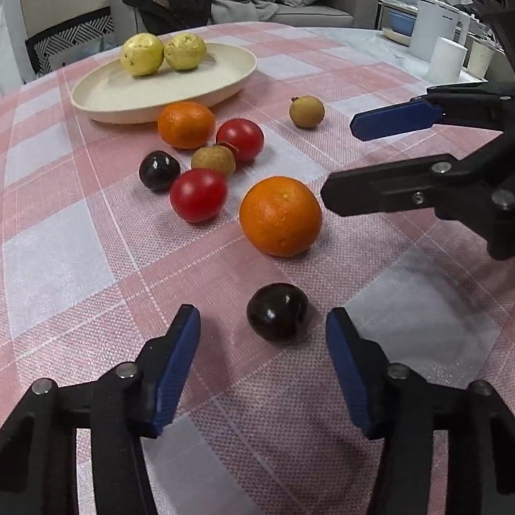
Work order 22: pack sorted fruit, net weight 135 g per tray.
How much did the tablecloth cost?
I can't tell the tablecloth's price from a photo.
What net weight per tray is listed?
The listed net weight is 135 g per tray.
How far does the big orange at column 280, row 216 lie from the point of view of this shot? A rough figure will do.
About 13 cm from the camera.
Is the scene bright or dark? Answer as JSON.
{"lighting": "bright"}
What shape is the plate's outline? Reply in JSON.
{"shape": "oval"}
